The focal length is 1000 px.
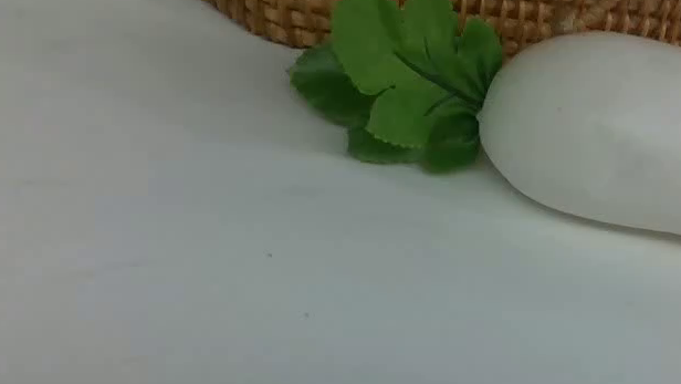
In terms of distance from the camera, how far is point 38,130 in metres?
0.274

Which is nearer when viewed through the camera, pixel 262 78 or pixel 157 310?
pixel 157 310

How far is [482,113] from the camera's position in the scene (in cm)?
28.4

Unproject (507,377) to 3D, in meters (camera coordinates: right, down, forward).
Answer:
(0.041, 0.045, 0.239)

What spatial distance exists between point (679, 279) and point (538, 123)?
0.063 metres

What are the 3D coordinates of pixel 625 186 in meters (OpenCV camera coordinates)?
(0.078, -0.002, 0.267)

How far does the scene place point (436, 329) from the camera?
0.809 ft

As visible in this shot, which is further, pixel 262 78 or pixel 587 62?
pixel 262 78

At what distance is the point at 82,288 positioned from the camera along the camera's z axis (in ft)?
0.780

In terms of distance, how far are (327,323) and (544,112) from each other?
81 millimetres

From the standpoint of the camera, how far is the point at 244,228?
260 millimetres

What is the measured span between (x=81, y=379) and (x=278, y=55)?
0.131 meters

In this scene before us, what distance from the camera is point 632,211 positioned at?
0.904 feet

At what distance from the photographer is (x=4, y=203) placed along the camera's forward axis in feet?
0.830

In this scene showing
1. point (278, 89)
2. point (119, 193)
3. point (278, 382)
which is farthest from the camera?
point (278, 89)

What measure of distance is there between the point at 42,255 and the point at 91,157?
0.036 m

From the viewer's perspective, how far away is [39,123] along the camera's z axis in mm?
275

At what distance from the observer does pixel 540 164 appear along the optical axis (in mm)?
270

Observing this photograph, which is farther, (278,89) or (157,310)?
(278,89)

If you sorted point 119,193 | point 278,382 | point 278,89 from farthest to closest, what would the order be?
point 278,89, point 119,193, point 278,382

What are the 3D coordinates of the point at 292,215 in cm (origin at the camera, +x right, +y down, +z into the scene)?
(-1.2, 0.6, 26.7)

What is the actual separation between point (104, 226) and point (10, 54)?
0.228 ft

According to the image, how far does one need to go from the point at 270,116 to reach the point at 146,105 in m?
0.034
